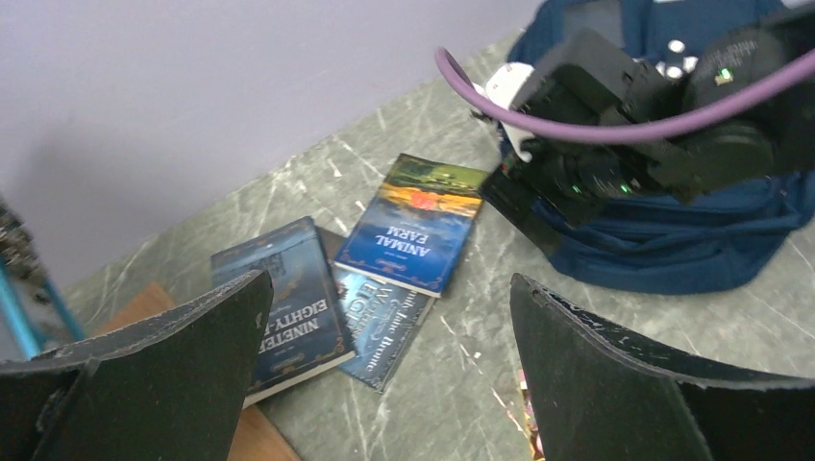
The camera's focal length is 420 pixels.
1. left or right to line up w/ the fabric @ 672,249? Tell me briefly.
To reach the fabric @ 672,249, the hand has to go right.
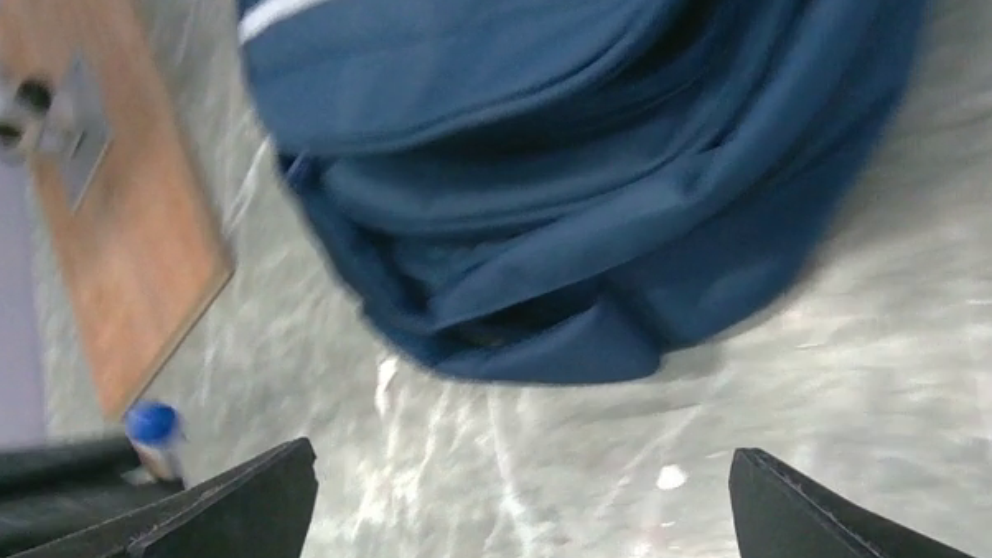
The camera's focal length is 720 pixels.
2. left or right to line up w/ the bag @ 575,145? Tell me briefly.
To reach the bag @ 575,145, the hand has to go right.
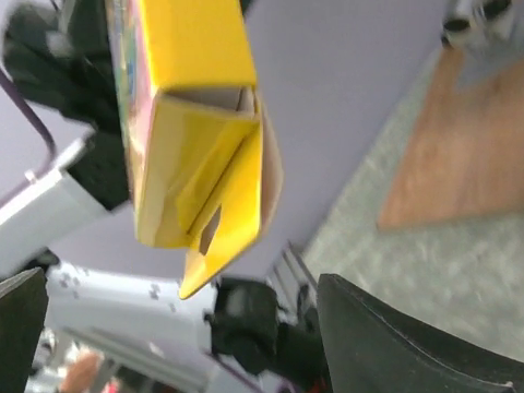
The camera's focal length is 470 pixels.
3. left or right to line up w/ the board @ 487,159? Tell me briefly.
To reach the board @ 487,159, the hand has to go right.
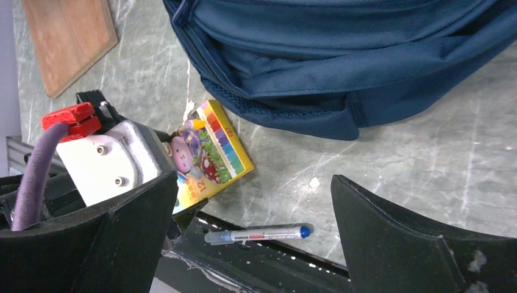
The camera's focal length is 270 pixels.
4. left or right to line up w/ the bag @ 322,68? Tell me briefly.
To reach the bag @ 322,68, the hand has to go right.
